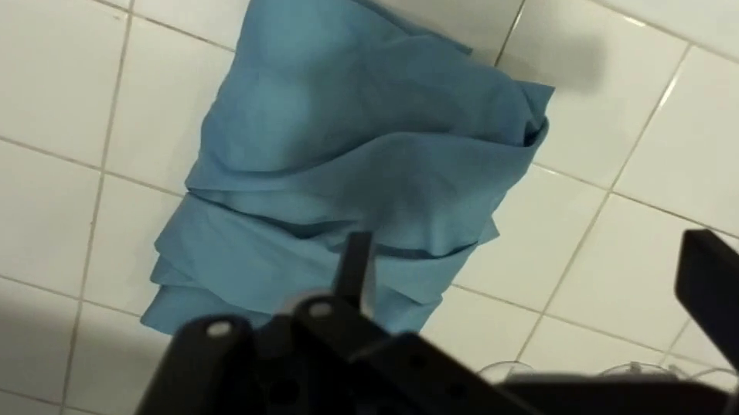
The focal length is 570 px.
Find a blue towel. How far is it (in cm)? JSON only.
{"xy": [359, 125], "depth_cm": 32.3}
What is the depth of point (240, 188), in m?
0.331
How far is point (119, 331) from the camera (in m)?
0.447
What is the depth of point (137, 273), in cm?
42.7
